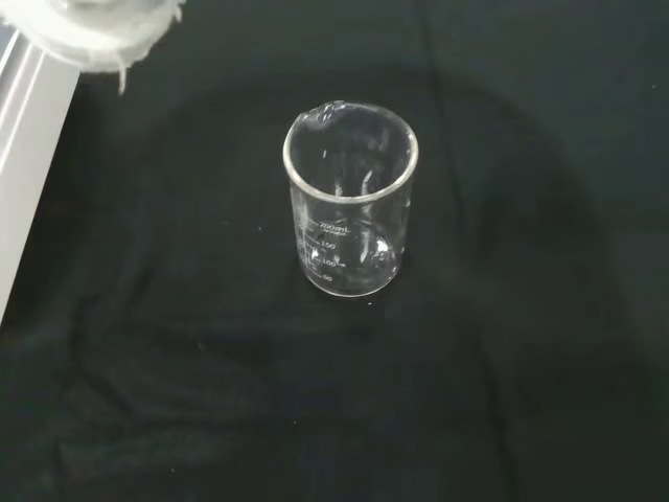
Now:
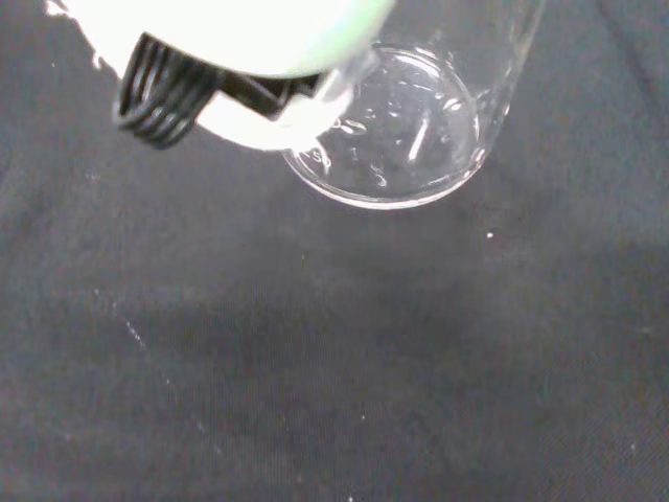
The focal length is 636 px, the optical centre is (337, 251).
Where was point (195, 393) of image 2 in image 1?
[228, 374]
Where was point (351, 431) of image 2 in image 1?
[296, 394]
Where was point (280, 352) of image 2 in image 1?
[266, 357]
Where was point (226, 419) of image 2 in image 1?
[242, 386]
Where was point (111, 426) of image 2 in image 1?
[191, 387]
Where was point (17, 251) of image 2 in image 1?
[139, 299]
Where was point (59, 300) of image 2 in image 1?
[162, 326]
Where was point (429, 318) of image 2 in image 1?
[335, 344]
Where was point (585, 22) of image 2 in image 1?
[441, 177]
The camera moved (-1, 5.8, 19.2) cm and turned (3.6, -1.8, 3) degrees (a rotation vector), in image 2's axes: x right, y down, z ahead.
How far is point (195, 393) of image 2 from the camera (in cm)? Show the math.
Match in image 1: (228, 374)
Lens distortion: small
Without the rotation = (228, 374) rotated by (-3.6, 1.8, -3) degrees = (255, 420)
Shift in x = 255 − 195 = 60 px
Pixels from centre = 255 − 337 = -82 px
Depth = (focal length × move right − pixels from centre × move ahead) / shift = (636 × (-1) − (-82) × 19.2) / 60 = (-636 − (-1574.4)) / 60 = 938.4 / 60 = 15.6 cm
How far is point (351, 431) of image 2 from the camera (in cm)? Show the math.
Match in image 1: (296, 394)
Lens distortion: small
Without the rotation = (296, 394) rotated by (-3.6, 1.8, -3) degrees = (324, 438)
Shift in x = 324 − 351 = -27 px
Pixels from centre = 324 − 337 = -13 px
Depth = (focal length × move right − pixels from centre × move ahead) / shift = (636 × (-1) − (-13) × 19.2) / (-27) = (-636 − (-249.6)) / (-27) = -386.4 / (-27) = 14.3 cm
